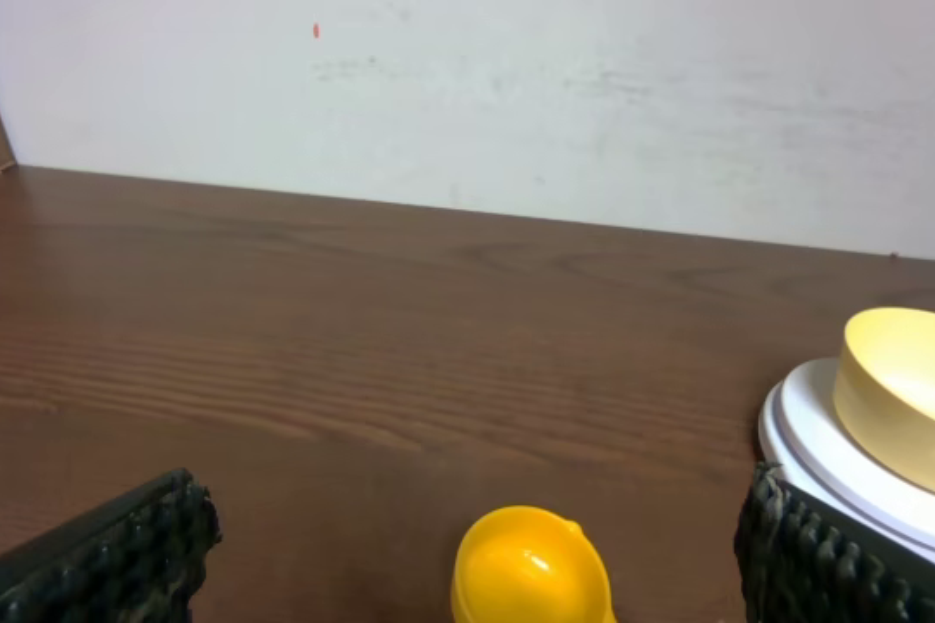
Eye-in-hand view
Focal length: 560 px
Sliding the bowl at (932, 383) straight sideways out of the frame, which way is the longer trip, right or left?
Left.
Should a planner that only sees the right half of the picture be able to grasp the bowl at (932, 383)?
Yes.
